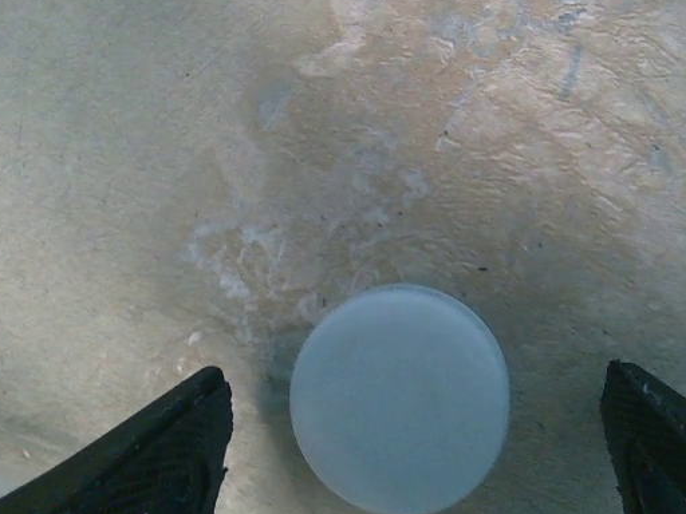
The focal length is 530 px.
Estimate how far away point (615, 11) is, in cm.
10.2
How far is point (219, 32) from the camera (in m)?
0.11
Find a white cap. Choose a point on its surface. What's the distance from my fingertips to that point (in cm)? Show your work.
Where the fingertips would meet: pixel (417, 393), depth ≈ 9.6 cm
White cap: pixel (401, 386), depth ≈ 9.1 cm
Forward = object depth − fingertip depth = 9.1 − 9.6 = -0.5 cm
Right of the fingertips ≈ -0.3 cm
Down from the fingertips ≈ -0.3 cm
Straight-line distance = √(forward² + right² + down²) = √((-0.5)² + (-0.3)² + (-0.3)²) = 0.7 cm
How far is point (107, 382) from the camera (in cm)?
11.1
